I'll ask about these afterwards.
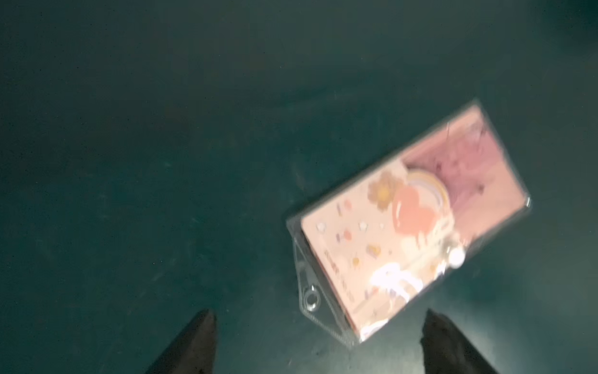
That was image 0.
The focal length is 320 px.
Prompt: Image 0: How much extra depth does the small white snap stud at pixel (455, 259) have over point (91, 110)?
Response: roughly 0.045 metres

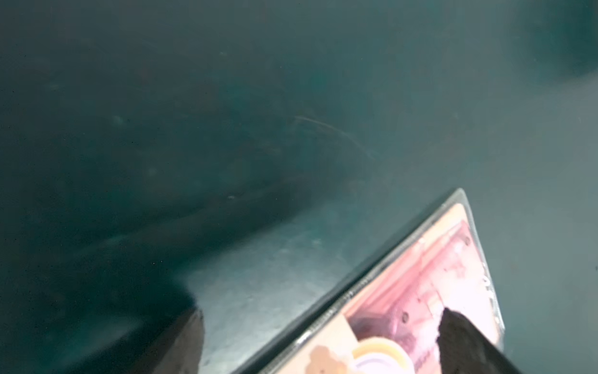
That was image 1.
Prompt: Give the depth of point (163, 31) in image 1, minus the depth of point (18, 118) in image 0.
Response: -0.091 metres

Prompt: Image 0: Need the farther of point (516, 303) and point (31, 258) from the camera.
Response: point (516, 303)

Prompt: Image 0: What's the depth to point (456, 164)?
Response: roughly 0.230 metres

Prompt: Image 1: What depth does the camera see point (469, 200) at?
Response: roughly 0.158 metres

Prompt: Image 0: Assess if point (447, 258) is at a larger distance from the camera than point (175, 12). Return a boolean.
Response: true

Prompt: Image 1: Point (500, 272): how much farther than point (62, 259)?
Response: roughly 0.095 metres

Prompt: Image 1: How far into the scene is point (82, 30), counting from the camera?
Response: roughly 0.077 metres

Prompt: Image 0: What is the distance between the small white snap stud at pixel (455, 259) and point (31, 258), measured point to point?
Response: roughly 0.250 metres

